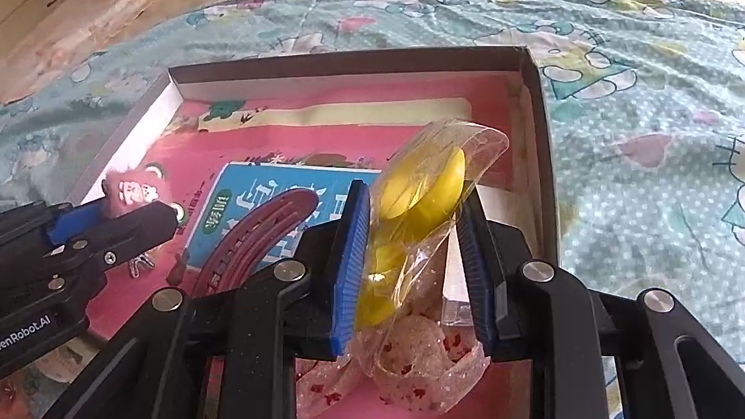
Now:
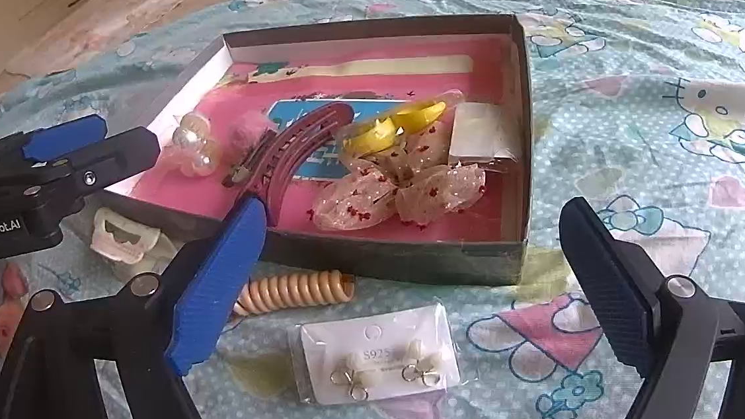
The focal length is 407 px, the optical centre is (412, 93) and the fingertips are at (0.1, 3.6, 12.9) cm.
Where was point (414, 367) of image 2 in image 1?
out of view
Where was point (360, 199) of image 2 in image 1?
[327, 371]
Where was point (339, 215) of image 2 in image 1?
[302, 395]
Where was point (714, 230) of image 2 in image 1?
out of view
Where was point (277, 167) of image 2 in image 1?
[225, 275]
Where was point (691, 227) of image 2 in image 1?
[744, 361]
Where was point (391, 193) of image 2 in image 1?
[367, 358]
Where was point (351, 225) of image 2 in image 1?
[317, 410]
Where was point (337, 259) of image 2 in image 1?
out of view
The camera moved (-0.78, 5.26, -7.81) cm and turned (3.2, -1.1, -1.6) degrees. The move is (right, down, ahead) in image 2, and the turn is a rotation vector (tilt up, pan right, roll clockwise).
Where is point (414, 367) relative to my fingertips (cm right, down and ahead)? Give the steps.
Same point in image 1: out of view, so can't triangulate
Estimated depth ≈ 14.1 cm
Right of the camera ≈ 0.1 cm
Down from the camera ≈ 11.4 cm
From the fingertips = (right, down, depth) − fingertips = (0.1, 11.4, 14.1) − (0.1, 3.6, 12.9) = (0.0, 7.8, 1.2) cm
Would the fingertips close on that exact spot? no
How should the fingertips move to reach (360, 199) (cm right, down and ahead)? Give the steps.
Same point in image 1: (327, 371)
Lens distortion: too large to triangulate
Estimated depth ≈ 19.5 cm
Right of the camera ≈ -2.6 cm
Down from the camera ≈ 5.3 cm
From the fingertips = (right, down, depth) − fingertips = (-2.6, 5.3, 19.5) − (0.1, 3.6, 12.9) = (-2.7, 1.7, 6.6) cm
Would the fingertips close on that exact spot? no
